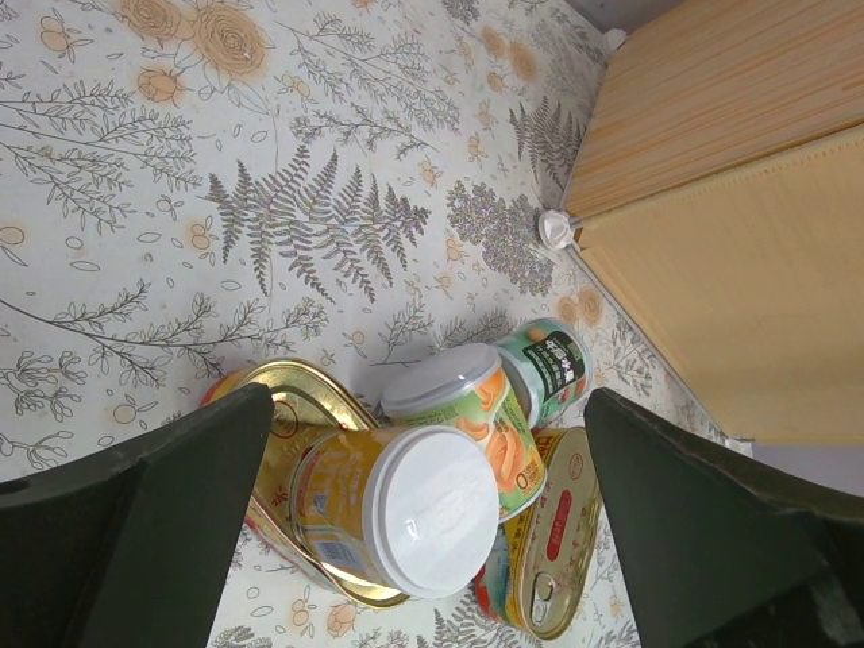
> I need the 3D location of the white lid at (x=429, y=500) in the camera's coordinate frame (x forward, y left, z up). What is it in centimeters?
20.2, 0.2, -6.5
